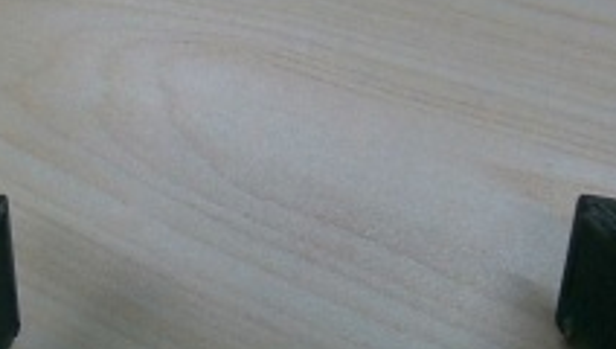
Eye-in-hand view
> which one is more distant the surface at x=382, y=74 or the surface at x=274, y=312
The surface at x=382, y=74
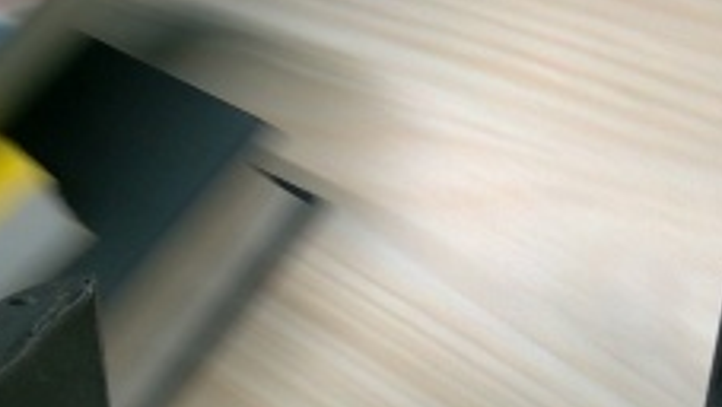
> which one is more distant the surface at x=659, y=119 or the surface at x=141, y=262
The surface at x=659, y=119
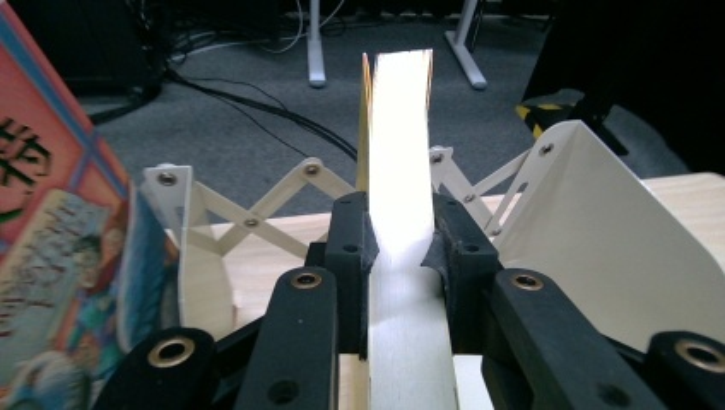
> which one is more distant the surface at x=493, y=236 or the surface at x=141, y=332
The surface at x=493, y=236
